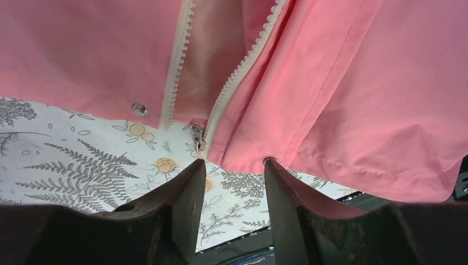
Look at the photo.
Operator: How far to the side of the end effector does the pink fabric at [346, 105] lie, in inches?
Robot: Right 2.6 inches
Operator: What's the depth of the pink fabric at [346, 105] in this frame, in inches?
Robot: Roughly 5.4 inches
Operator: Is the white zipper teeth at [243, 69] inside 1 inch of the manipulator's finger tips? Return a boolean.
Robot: False
